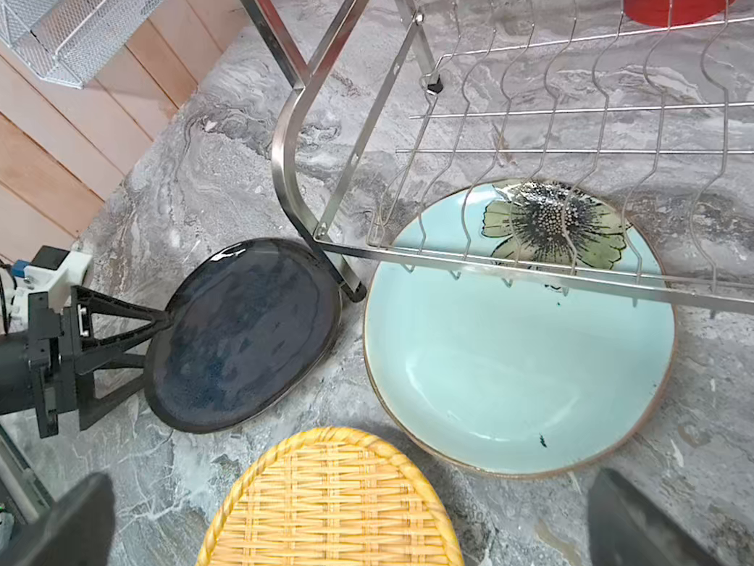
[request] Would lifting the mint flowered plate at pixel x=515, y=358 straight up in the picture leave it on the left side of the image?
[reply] no
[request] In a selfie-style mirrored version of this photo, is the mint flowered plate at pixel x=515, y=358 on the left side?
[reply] yes
